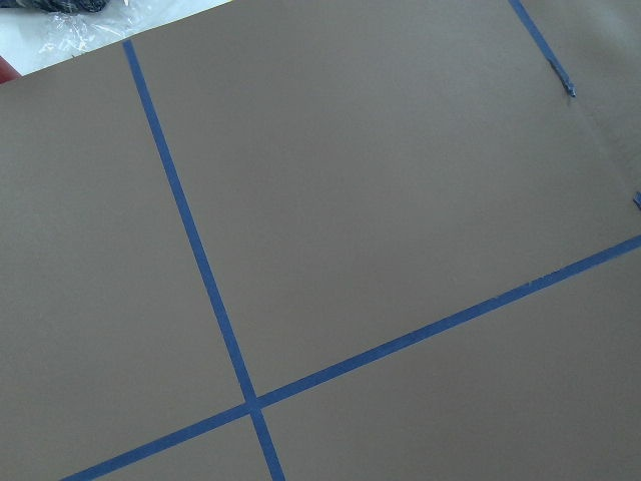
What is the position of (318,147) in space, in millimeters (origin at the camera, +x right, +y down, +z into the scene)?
(-2, -95, 462)

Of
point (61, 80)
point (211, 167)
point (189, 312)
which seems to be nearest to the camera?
point (189, 312)

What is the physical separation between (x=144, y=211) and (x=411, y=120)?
27.7 cm

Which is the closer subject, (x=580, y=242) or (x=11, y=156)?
(x=580, y=242)

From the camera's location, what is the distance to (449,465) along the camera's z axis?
1.270 feet

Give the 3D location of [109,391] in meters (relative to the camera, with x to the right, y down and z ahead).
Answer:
(-0.185, 0.130, 0.408)

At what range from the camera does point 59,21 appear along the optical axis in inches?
23.52

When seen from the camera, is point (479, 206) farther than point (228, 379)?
Yes

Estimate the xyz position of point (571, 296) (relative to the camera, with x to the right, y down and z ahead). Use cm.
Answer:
(22.6, 4.8, 41.9)

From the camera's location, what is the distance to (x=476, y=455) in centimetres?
38.9

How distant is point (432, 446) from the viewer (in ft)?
1.284

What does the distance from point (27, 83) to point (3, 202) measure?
0.437 ft

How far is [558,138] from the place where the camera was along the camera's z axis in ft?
1.504

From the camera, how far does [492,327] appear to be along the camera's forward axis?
0.414 m

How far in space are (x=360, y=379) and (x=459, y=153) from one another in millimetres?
235

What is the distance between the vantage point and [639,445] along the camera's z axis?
38.7 cm

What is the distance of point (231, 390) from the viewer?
0.406 metres

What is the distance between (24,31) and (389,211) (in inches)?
20.95

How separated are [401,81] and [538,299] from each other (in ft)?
0.824

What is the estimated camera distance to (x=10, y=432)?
40.1 centimetres

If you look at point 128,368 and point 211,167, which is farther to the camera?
point 211,167

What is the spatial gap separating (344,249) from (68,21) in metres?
0.480

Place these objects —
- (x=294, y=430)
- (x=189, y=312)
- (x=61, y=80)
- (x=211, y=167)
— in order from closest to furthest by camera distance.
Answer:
(x=294, y=430) → (x=189, y=312) → (x=211, y=167) → (x=61, y=80)
